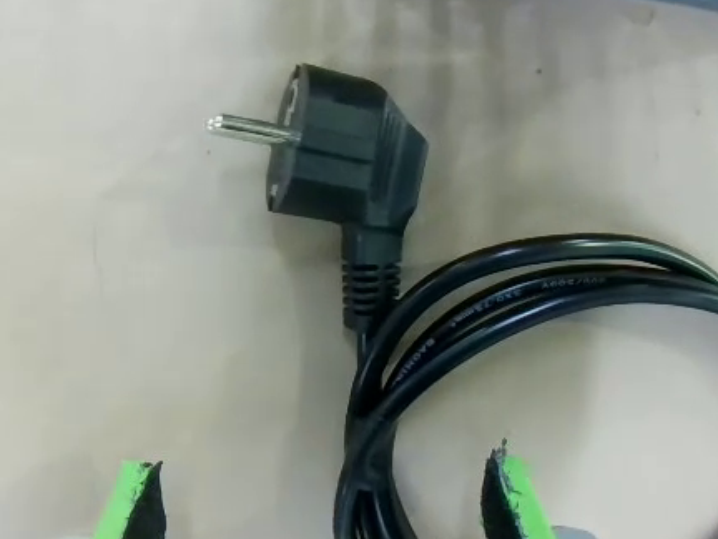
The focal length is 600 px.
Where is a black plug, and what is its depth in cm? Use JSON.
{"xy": [346, 167], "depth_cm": 13.6}
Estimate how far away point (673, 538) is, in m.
0.174
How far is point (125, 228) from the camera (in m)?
0.168
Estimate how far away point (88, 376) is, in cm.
17.2
